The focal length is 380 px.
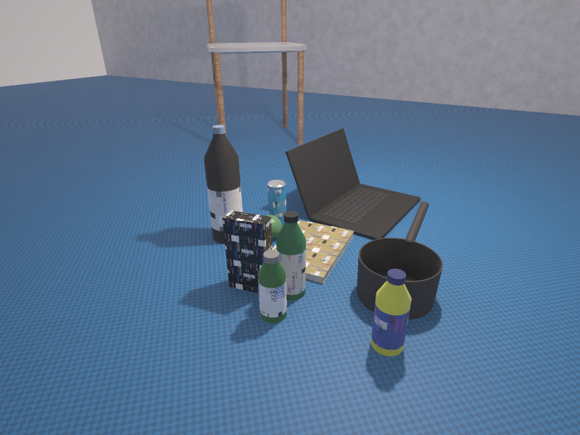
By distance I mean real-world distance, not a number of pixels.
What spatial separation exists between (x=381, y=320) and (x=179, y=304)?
0.425 meters

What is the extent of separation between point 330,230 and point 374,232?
12.4 centimetres

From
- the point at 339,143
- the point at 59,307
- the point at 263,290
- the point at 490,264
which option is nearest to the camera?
the point at 263,290

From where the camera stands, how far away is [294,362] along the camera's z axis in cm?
66.7

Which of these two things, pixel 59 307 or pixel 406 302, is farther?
pixel 59 307

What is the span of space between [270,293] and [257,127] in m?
1.693

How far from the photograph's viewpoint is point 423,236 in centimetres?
106.5

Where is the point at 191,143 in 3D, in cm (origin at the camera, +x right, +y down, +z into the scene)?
(-50.7, -38.4, 196.0)

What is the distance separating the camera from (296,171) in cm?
112.9

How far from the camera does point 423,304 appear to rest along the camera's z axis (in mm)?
752

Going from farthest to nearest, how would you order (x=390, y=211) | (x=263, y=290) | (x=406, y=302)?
(x=390, y=211), (x=263, y=290), (x=406, y=302)

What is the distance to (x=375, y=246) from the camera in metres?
0.867

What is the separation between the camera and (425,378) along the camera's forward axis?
0.636 metres

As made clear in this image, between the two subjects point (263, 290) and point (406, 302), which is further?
point (263, 290)

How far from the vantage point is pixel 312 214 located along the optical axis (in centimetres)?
116.2

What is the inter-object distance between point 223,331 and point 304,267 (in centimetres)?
20.6

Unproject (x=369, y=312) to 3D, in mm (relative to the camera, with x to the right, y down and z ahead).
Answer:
(164, 197, 782)

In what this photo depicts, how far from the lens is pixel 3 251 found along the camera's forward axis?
3.317 feet

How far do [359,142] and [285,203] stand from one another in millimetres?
988

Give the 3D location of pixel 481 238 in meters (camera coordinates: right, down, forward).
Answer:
(0.531, 0.057, 1.054)

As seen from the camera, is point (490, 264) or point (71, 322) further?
point (490, 264)

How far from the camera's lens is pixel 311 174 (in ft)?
3.876

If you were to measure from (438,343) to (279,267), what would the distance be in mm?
327
